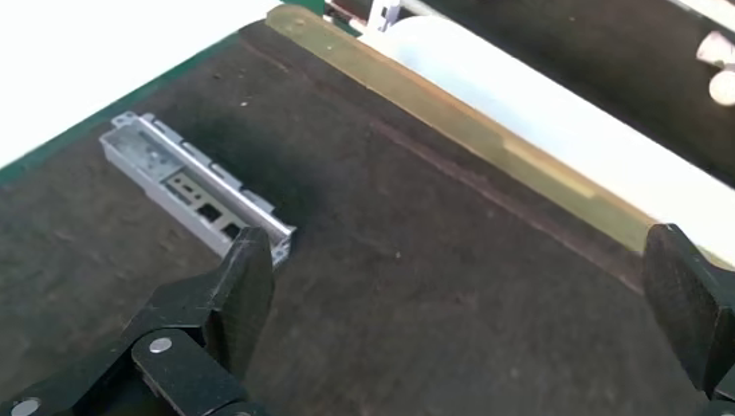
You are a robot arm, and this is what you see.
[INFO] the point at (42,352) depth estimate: 11.9 in.
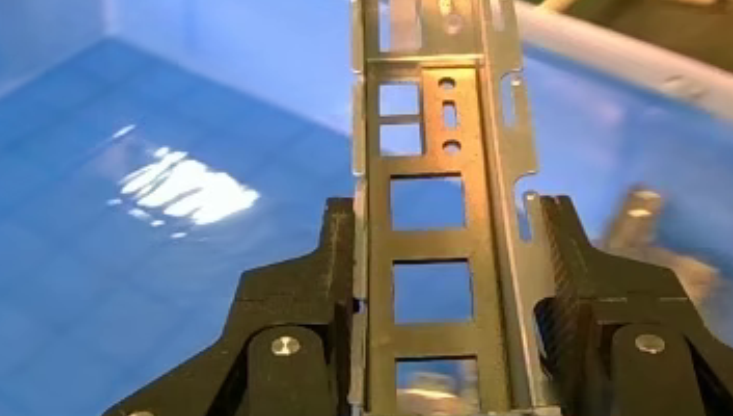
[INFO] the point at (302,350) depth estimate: 4.6 in.
